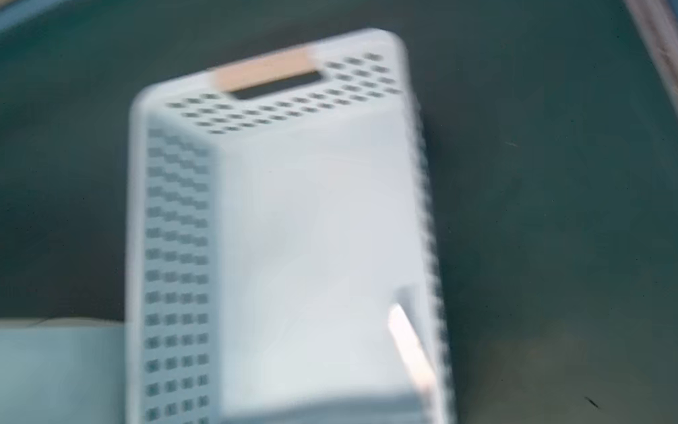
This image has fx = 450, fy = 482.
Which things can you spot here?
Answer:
I can spot a white plastic basket with a tan handle, a dark green surface under it, and part of a pale object at the lower left.
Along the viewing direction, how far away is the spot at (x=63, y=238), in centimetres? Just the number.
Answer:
50.3
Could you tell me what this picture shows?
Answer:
It shows an empty-looking white basket with perforated sides and a tan handle grip, seen from above on a dark green surface.
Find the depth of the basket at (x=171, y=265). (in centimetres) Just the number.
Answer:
39.9
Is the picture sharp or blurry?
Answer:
Rather blurry.
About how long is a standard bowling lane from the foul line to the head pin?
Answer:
It is about 18.3 metres, or 60 feet, long.
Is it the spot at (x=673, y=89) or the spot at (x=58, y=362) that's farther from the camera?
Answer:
spot at (x=58, y=362)
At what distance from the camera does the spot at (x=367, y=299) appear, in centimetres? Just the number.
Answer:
36.8
